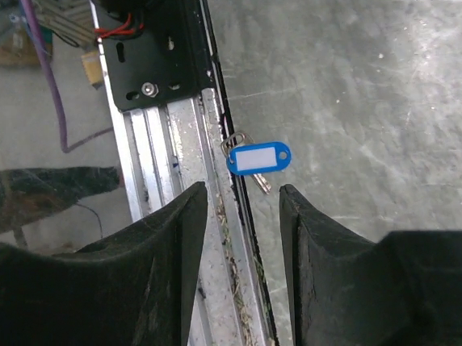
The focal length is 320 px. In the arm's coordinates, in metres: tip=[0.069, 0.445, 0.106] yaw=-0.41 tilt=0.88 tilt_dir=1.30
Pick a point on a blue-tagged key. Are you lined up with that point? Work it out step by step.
Blue-tagged key: at (250, 160)
Spot straight below the gripper: (270, 171)
Gap right in the picture ~ -0.016 m
Gap up in the picture ~ 0.008 m
Picture right, in the arm's axes = (cos(yaw), sin(yaw)) = (cos(-0.41), sin(-0.41)) = (0.917, -0.399)
Picture up, in the arm's axes = (-sin(yaw), cos(yaw)) = (0.399, 0.917)
Move = gap right * picture right + gap up * picture up = -0.016 * (0.917, -0.399) + 0.008 * (0.399, 0.917) = (-0.011, 0.014) m
New position = tip + move = (0.069, 0.445) + (-0.011, 0.014) = (0.058, 0.459) m
Length of the move = sqrt((-0.011)**2 + 0.014**2) = 0.018 m
Lined up (within 0.02 m)? 0.018 < 0.02, so yes
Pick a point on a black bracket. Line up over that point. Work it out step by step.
Black bracket: at (170, 57)
Spot straight below the gripper: (270, 171)
Gap right in the picture ~ -0.077 m
Gap up in the picture ~ 0.087 m
Picture right, in the arm's axes = (cos(yaw), sin(yaw)) = (cos(-0.41), sin(-0.41)) = (0.917, -0.399)
Picture up, in the arm's axes = (-sin(yaw), cos(yaw)) = (0.399, 0.917)
Move = gap right * picture right + gap up * picture up = -0.077 * (0.917, -0.399) + 0.087 * (0.399, 0.917) = (-0.036, 0.111) m
New position = tip + move = (0.069, 0.445) + (-0.036, 0.111) = (0.033, 0.556) m
Length of the move = sqrt((-0.036)**2 + 0.111**2) = 0.117 m
Lined up before the move (within 0.02 m)? 0.117 >= 0.02, so no
